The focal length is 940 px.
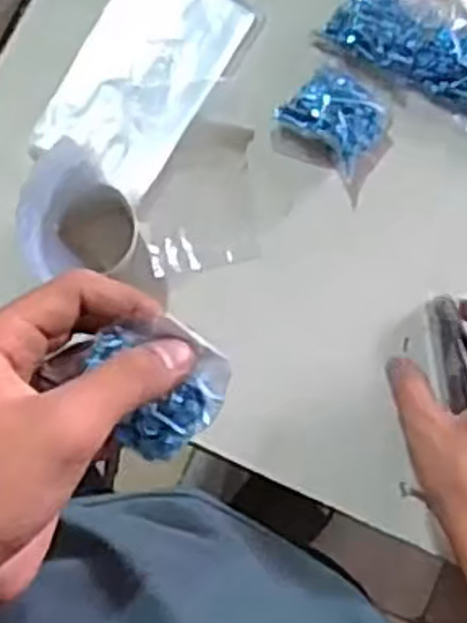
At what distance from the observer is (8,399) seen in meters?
0.345

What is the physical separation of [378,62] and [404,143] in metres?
0.057

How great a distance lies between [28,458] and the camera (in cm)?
33.1

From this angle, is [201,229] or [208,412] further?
[201,229]

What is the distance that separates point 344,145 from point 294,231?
0.066 metres

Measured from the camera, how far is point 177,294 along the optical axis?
0.608m

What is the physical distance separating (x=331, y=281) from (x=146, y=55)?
0.630ft

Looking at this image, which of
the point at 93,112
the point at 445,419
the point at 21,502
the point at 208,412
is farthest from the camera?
the point at 93,112

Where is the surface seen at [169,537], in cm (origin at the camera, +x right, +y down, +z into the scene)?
(-3.2, 11.3, 47.7)

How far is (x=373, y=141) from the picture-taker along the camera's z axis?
61.3 cm

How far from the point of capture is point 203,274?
613 mm

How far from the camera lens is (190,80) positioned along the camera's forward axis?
0.612 metres

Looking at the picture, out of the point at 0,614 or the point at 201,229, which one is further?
the point at 201,229

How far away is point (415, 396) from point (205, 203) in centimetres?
18.8

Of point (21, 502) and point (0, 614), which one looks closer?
point (21, 502)

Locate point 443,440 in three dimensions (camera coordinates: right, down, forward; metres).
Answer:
(0.115, 0.070, 0.509)

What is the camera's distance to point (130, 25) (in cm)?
60.9

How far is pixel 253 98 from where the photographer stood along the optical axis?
62.1 centimetres

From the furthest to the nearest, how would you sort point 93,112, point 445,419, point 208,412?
point 93,112
point 445,419
point 208,412

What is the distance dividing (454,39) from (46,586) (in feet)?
1.405

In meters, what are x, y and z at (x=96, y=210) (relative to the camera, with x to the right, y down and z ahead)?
(-0.081, -0.060, 0.558)

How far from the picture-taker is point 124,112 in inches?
23.57

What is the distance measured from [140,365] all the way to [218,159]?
0.289 metres
